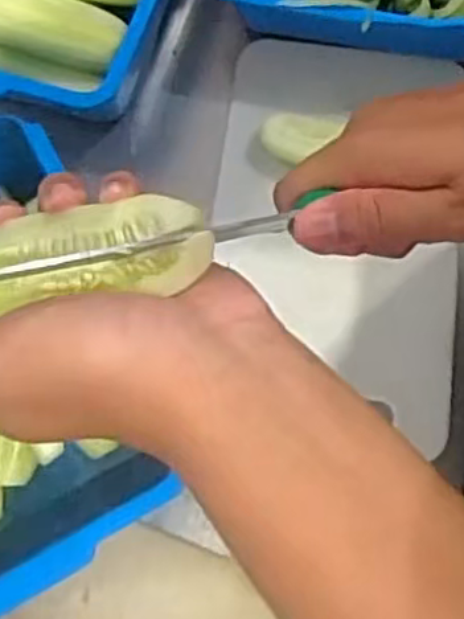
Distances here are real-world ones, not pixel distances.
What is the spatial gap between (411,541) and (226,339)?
91mm

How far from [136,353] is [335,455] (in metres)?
0.07

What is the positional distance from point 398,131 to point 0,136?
36.4 cm

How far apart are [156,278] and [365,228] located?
0.270 ft

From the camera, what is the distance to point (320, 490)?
11.16 inches

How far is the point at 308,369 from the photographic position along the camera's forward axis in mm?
303

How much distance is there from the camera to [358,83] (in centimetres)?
67.6

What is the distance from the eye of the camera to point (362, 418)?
30.5 cm

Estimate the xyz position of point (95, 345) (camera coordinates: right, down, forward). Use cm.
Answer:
(-4.3, 1.0, 28.1)

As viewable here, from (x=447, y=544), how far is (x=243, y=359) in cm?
9.5

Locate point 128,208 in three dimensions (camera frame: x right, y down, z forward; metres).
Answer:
(-0.038, -0.038, 0.313)

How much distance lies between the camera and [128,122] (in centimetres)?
68.1

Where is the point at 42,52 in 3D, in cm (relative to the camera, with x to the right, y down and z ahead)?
(-14.6, -19.9, 63.6)

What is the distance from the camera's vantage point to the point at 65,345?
0.28 meters

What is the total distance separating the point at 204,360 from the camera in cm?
28.6

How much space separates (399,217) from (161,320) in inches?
3.94

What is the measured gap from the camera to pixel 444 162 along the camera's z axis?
12.33 inches

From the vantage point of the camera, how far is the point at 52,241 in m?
0.33
